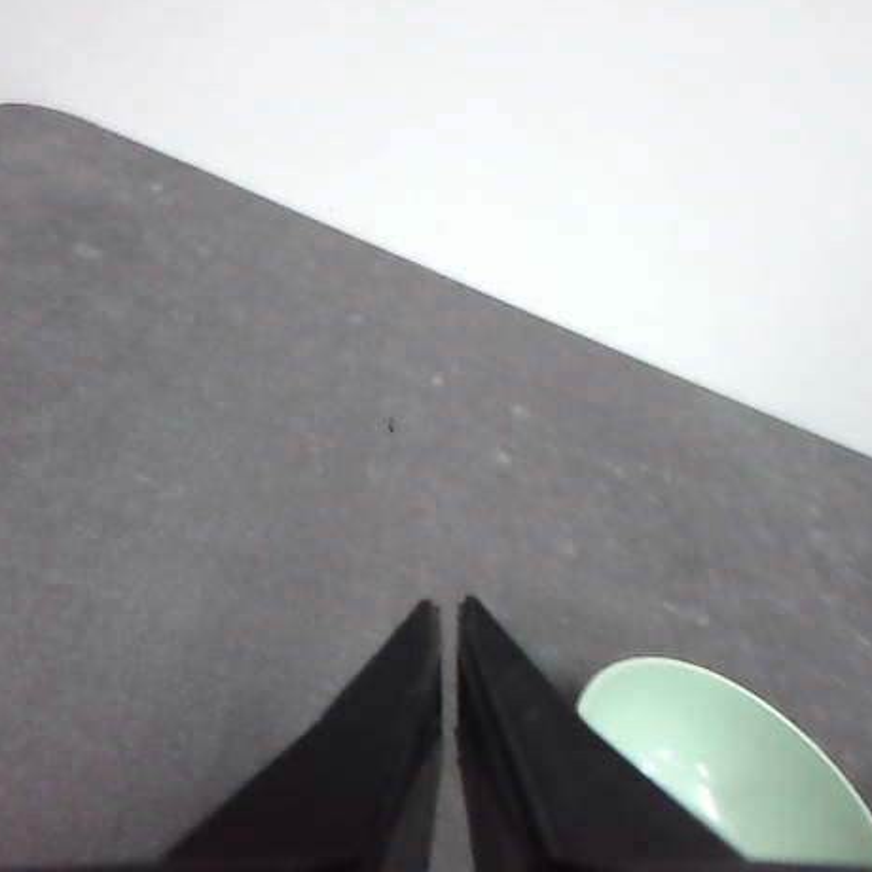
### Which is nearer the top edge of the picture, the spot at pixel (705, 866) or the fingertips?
the fingertips

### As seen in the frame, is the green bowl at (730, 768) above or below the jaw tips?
below

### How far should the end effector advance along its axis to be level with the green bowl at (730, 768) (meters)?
0.184

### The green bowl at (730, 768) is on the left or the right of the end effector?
right

